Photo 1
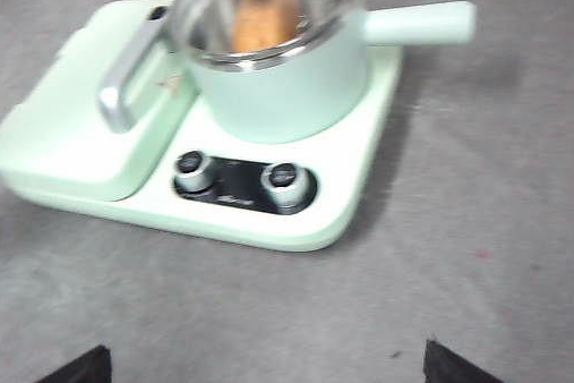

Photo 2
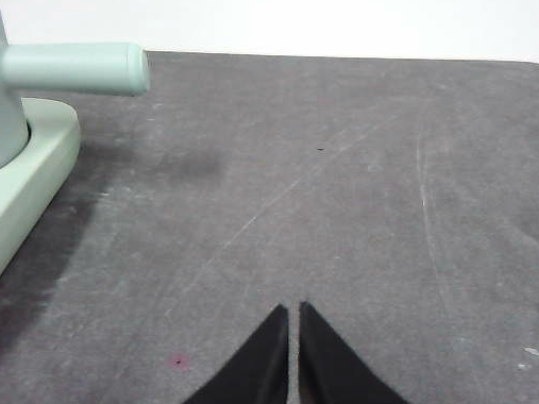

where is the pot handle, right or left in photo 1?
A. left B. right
B
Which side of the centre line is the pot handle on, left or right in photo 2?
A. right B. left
B
